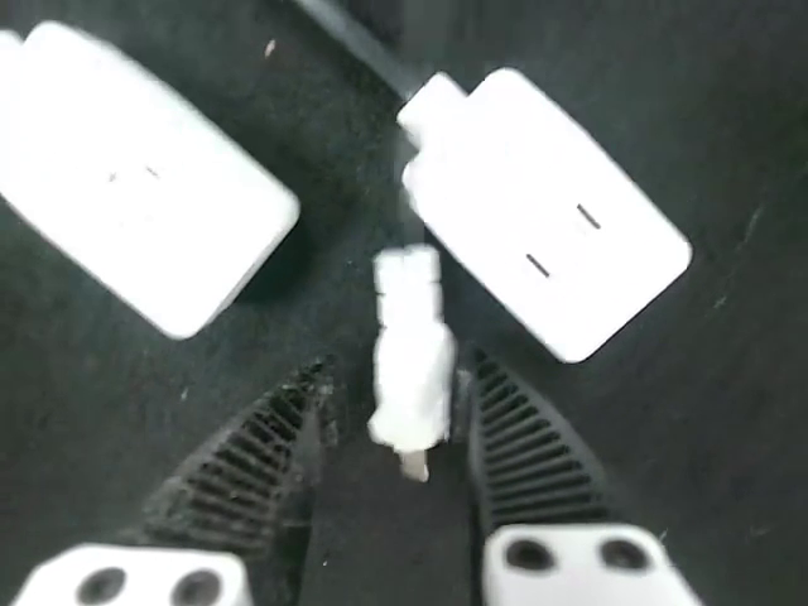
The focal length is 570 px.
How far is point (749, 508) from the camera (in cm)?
14.6
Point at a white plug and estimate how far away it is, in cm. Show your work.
Position in the image: (509, 182)
Opposite edges: (422, 89), (634, 315)
Size in the image = sqrt((634 - 422)^2 + (315 - 89)^2) = 310 px
Real size ≈ 5.3 cm
Depth = focal length * real size / size in the image = 570 * 5.3 / 310 = 9.7 cm
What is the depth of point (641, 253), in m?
0.097
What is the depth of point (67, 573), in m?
0.072
